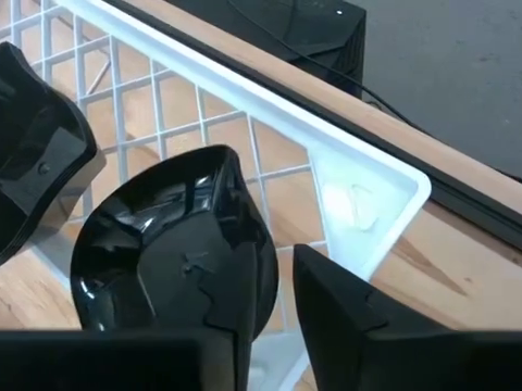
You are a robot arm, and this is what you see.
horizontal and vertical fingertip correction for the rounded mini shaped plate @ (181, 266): 1.3 inches to the left / 0.7 inches down
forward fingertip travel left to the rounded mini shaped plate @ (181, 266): 1.0 inches
